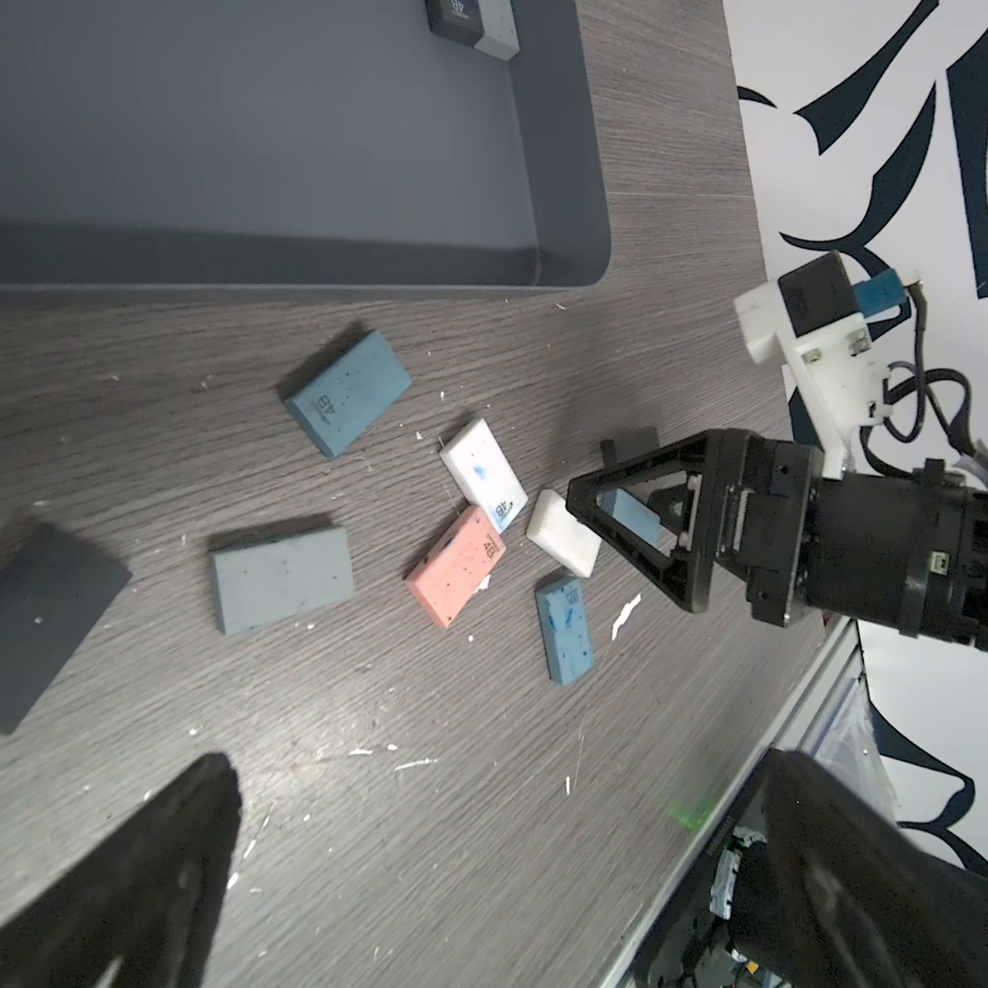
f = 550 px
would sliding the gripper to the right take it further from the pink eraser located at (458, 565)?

yes

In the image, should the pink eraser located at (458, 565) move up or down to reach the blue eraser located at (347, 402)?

up

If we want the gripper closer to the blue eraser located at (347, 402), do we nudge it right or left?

left

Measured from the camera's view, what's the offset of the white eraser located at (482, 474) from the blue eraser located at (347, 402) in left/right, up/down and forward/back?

right by 0.050 m, down by 0.025 m, forward by 0.045 m

